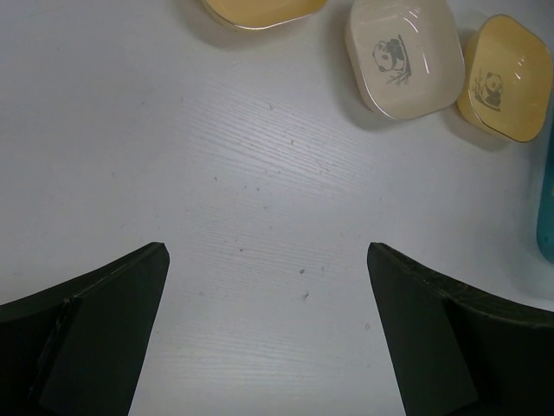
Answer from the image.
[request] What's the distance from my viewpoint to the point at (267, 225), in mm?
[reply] About 342 millimeters.
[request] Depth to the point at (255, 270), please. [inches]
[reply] About 13.3 inches.
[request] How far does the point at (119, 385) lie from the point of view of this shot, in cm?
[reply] About 10.6 centimeters.
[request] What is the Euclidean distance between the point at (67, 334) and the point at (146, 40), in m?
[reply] About 0.292 meters.
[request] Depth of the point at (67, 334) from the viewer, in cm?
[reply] About 8.1 centimeters.
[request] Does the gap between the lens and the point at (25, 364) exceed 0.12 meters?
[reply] No.
